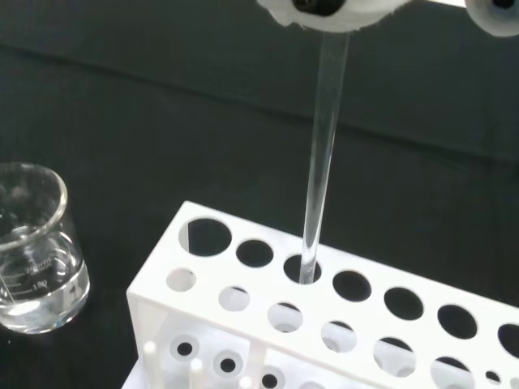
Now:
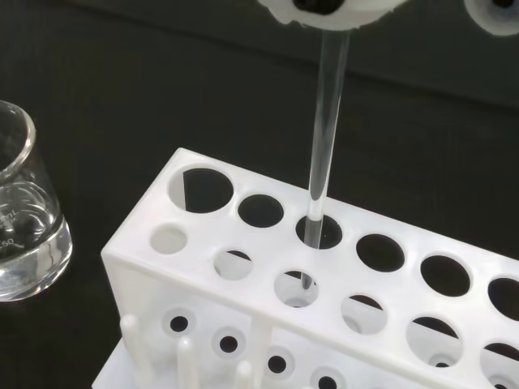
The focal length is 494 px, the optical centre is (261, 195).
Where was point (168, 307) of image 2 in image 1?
[175, 335]
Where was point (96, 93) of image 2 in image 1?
[103, 144]
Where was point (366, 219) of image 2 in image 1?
[341, 258]
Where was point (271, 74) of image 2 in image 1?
[257, 124]
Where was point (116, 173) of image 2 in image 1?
[124, 217]
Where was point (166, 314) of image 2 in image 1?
[174, 341]
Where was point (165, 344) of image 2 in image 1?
[173, 367]
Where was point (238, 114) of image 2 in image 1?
[229, 161]
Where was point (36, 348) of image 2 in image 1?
[63, 373]
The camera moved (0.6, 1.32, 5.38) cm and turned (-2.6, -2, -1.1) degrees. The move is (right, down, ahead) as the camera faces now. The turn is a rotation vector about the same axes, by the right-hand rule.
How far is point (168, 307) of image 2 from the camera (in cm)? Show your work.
Match in image 1: (175, 335)
Lens distortion: small
Corrected for the turn = (175, 335) rotated by (2.6, 2, 1.1) degrees = (191, 309)
Disparity in x = 191 − 168 = 23 px
Pixels from centre = 191 − 261 = -70 px
Depth = (focal length × move right − pixels from centre × move ahead) ÷ disparity = (494 × 0.6 − (-70) × 5.38) ÷ 23 = (296.4 − (-376.6)) ÷ 23 = 673 ÷ 23 = 29.3 cm
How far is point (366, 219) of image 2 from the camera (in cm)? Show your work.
Match in image 1: (341, 258)
Lens distortion: small
Corrected for the turn = (341, 258) rotated by (2.6, 2, 1.1) degrees = (357, 237)
Disparity in y = 237 − 219 = 18 px
Pixels from centre = 237 − 195 = 42 px
Depth = (focal length × move down − pixels from centre × move ahead) ÷ disparity = (494 × 1.32 − 42 × 5.38) ÷ 18 = (652.08 − 225.96) ÷ 18 = 426.12 ÷ 18 = 23.7 cm
